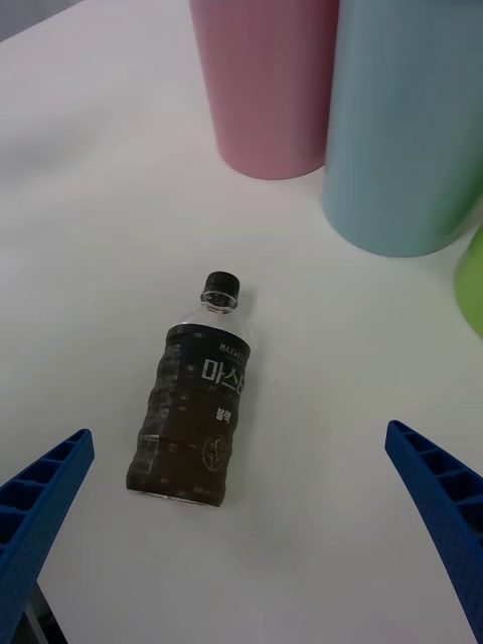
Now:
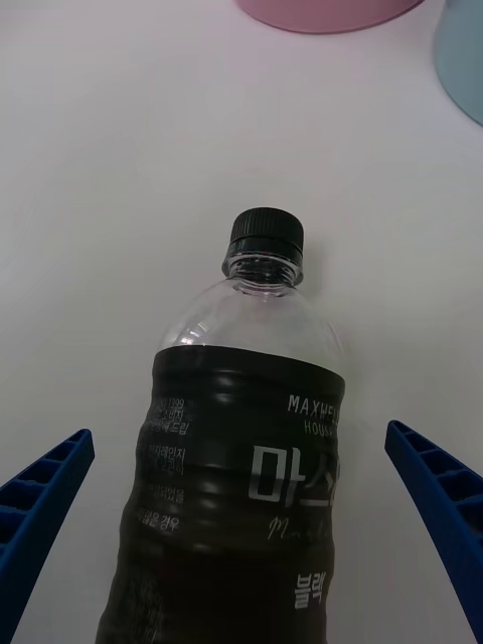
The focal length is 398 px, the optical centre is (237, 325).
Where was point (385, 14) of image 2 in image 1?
[300, 172]
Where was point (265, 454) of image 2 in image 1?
[209, 362]
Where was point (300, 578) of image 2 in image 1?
[219, 409]
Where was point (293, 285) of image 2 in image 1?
[233, 308]
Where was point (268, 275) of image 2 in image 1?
[221, 302]
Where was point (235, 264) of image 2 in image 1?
[206, 295]
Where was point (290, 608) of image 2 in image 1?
[214, 419]
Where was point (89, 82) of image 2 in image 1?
[133, 193]
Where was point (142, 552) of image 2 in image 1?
[159, 398]
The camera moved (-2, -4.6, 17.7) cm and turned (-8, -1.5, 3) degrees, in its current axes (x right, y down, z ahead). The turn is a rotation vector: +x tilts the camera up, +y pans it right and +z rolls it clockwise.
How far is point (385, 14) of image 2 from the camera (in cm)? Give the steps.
Match in image 1: (300, 172)
Lens distortion: too large to triangulate
Estimated depth ≈ 23.8 cm
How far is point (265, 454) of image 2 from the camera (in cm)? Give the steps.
Match in image 1: (209, 362)
Lens distortion: small
With the camera's turn undone = (209, 362) rotated by (8, 1.5, -3) degrees = (220, 307)
Disparity in y = 307 - 454 = -147 px
Pixels from centre = 307 - 325 = -18 px
Depth = (focal length × move down - pixels from centre × move ahead) / disparity = (398 × (-4.6) - (-18) × 17.7) / (-147) = (-1830.8 - (-318.6)) / (-147) = -1512.2 / (-147) = 10.3 cm
